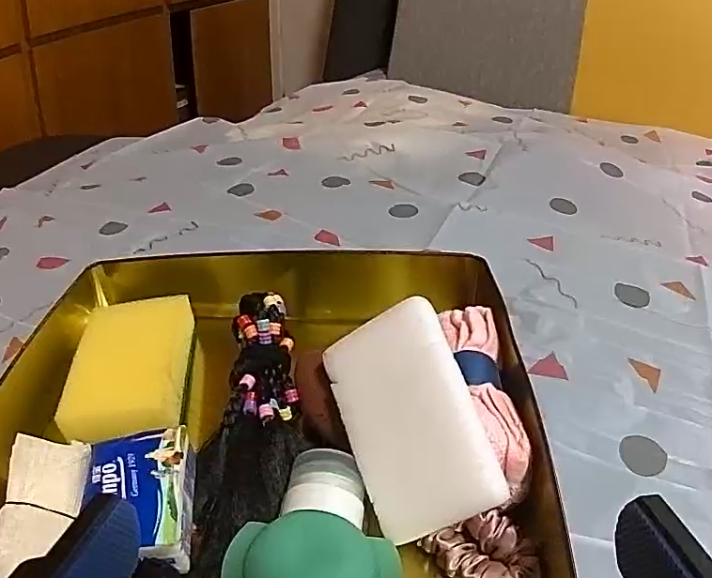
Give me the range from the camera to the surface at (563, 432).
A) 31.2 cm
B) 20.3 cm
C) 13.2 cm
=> A
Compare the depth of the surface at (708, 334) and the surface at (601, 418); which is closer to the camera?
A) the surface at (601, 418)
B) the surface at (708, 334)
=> A
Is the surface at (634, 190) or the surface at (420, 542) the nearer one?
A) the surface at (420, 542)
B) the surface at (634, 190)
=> A
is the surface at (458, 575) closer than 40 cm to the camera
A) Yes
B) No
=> A
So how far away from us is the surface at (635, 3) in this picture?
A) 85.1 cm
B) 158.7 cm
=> A
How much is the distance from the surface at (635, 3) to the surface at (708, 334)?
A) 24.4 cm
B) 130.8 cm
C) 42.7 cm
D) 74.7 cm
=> D
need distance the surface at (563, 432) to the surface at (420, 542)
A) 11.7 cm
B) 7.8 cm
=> A
